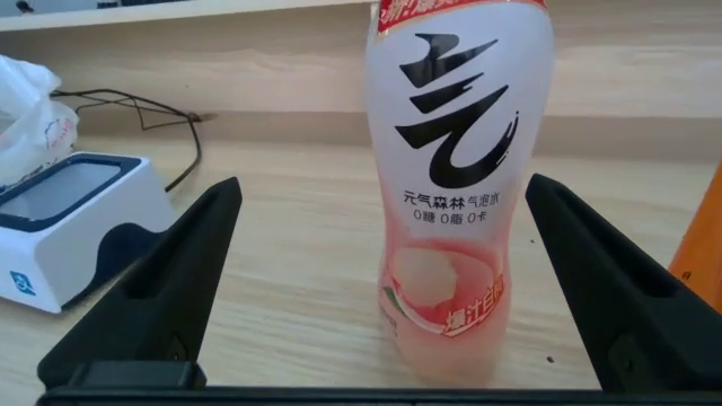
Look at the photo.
Input: how far away is pixel (x=498, y=122) from the camera in this shot
A rough figure will do. Answer in a sentence.
Output: From where the picture was taken, pixel (x=498, y=122) is about 11 centimetres away.
Input: Please identify which of pixel (x=280, y=359) and pixel (x=335, y=49) is nearest the camera. Answer in a sentence.
Output: For pixel (x=280, y=359) versus pixel (x=335, y=49), closer to the camera is pixel (x=280, y=359).
Input: Pixel (x=487, y=171): less than 30 centimetres from camera? Return a boolean.
Output: true
Input: Calculate the distance from pixel (x=346, y=73) to pixel (x=498, y=122). A rough figure will do. Answer in a sentence.
Output: The actual distance between pixel (x=346, y=73) and pixel (x=498, y=122) is close to 48 centimetres.
